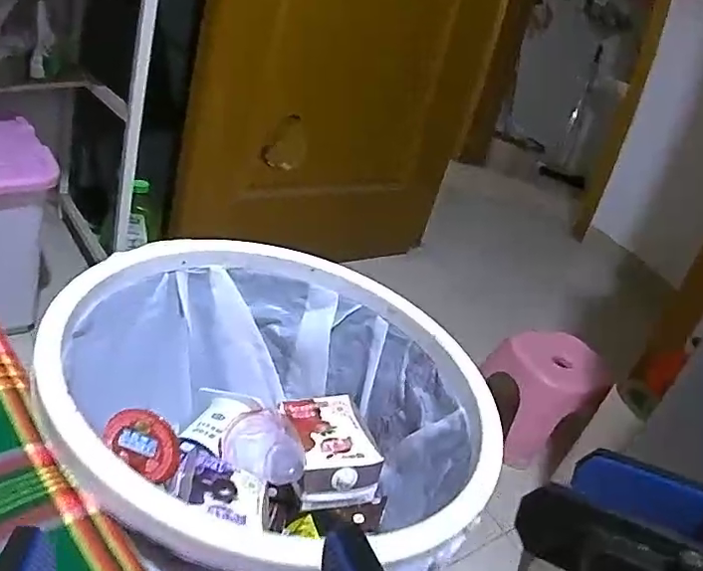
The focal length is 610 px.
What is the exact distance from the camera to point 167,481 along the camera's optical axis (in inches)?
12.26

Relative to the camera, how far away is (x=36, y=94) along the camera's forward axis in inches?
45.68

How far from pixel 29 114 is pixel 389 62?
0.809 metres

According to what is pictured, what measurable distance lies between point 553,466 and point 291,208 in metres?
0.780

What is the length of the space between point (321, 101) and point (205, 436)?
101.5cm

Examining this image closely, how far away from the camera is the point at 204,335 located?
394mm

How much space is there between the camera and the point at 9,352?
26.0 cm

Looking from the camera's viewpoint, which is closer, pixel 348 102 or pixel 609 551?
pixel 609 551

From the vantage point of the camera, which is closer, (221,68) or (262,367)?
(262,367)

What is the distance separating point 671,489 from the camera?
0.155 meters

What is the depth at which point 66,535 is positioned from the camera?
0.189 meters

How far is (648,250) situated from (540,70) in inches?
48.01

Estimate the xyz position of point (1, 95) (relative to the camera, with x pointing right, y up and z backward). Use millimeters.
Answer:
(-686, 423, -1072)

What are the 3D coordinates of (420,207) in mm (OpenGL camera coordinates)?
(200, 221, -1720)

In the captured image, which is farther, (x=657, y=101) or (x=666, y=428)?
(x=657, y=101)

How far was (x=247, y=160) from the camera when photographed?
3.951 ft

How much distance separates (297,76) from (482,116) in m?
1.908

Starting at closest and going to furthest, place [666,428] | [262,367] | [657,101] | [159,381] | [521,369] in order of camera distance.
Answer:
[159,381], [262,367], [666,428], [521,369], [657,101]

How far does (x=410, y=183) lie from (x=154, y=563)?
4.871 feet

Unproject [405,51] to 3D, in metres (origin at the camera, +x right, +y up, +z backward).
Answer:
(0.148, 0.541, -1.353)

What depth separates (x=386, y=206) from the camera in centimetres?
160.8

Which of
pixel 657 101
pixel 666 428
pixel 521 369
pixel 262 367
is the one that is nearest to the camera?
pixel 262 367

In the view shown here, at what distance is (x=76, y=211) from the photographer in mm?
1295
